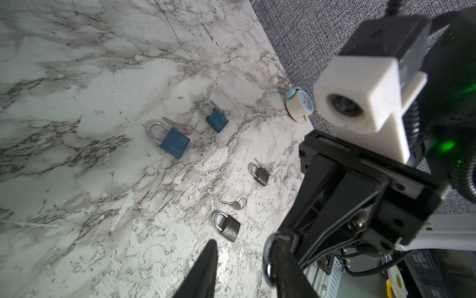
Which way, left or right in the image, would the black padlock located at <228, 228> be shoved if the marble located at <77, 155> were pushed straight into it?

right

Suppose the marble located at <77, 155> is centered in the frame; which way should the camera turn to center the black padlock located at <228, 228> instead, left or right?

right

